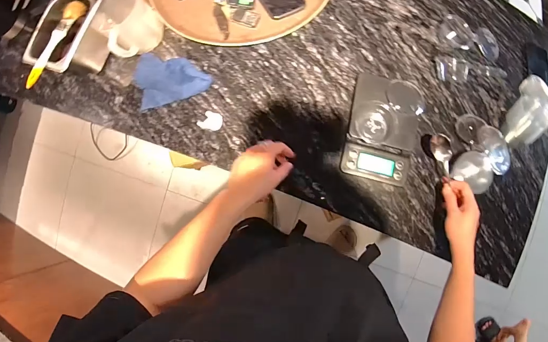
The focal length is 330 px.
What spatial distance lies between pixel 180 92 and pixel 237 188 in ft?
0.87

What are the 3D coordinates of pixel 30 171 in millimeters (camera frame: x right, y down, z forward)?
(-1502, -60, 1634)

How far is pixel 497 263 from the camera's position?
0.56 m

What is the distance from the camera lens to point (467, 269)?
0.43 metres

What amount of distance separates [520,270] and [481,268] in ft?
4.08

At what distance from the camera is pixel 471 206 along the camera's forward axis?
1.577 feet

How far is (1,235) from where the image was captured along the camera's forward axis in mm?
1537

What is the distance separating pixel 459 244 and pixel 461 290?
0.08m

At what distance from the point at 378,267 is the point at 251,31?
116.9 centimetres

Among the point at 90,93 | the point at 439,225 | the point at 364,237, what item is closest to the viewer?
the point at 439,225

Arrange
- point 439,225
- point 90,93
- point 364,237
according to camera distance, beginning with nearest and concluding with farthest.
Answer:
point 439,225 → point 90,93 → point 364,237

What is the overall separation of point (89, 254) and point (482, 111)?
6.012 feet

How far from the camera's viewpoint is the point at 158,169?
4.936 feet

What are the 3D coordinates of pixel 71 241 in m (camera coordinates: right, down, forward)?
(-1.151, 0.365, 1.578)

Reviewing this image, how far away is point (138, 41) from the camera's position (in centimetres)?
61.5

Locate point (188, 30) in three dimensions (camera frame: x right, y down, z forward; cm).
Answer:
(-17.1, -30.0, 62.4)

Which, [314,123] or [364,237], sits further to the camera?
[364,237]

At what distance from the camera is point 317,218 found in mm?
1458

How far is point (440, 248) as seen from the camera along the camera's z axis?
1.913ft

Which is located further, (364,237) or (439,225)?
(364,237)

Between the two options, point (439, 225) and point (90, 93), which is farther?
point (90, 93)

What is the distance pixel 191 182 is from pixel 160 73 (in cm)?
94.0

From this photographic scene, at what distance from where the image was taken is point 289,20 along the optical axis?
62.6 centimetres
